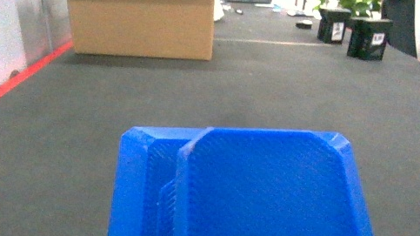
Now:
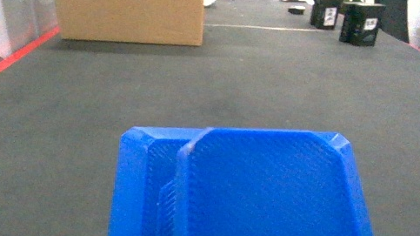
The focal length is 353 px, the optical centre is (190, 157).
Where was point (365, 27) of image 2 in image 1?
[373, 42]
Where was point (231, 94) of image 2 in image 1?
[240, 107]
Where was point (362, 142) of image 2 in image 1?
[370, 155]
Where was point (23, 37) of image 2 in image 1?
[38, 52]
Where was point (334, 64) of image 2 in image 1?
[341, 78]
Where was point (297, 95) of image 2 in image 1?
[305, 108]
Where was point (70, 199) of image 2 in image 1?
[85, 209]
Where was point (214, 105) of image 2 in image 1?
[223, 118]
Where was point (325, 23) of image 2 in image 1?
[333, 37]
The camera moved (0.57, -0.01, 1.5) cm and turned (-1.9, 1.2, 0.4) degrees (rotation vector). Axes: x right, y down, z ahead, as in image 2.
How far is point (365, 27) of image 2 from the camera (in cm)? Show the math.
Same point in image 1: (373, 42)
Lens distortion: small
Corrected for the turn = (373, 42) rotated by (1.9, -1.2, -0.4) degrees = (365, 29)
Shift in y = 29 − 27 = 2 px, too small to triangulate
Depth by eye ≈ 121.0 cm
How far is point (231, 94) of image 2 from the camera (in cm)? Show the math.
Same point in image 1: (240, 107)
Lens distortion: small
Corrected for the turn = (240, 107) rotated by (1.9, -1.2, -0.4) degrees = (232, 95)
Shift in x = 232 − 231 = 1 px, too small to triangulate
Depth by eye ≈ 79.0 cm
